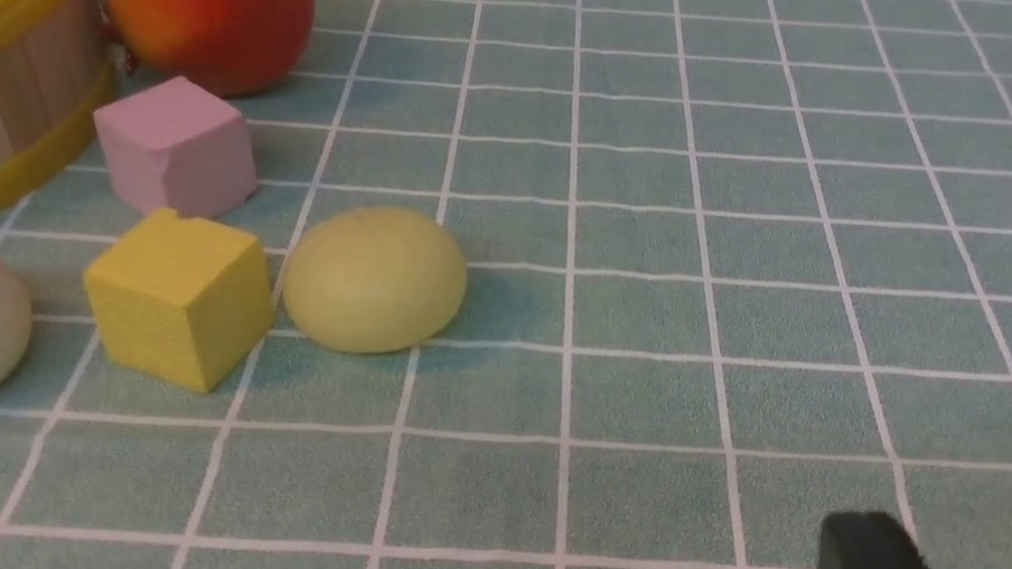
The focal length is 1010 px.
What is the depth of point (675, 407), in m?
0.31
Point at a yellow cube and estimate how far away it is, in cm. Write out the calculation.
Position in the image: (175, 282)
Endpoints: (89, 265), (268, 328)
Size in pixels = √((268 − 89)² + (328 − 265)²) = 190 px
Physical size ≈ 5.4 cm
Depth = focal length × physical size ÷ size in pixels = 1010 × 5.4 ÷ 190 = 28.7 cm
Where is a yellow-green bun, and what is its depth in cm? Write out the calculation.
Position in the image: (374, 274)
Endpoints: (284, 280), (466, 280)
Size in pixels = 466 − 284 = 182 px
Physical size ≈ 5.5 cm
Depth = focal length × physical size ÷ size in pixels = 1010 × 5.5 ÷ 182 = 30.5 cm
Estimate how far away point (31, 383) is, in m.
0.30
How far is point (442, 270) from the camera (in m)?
0.31
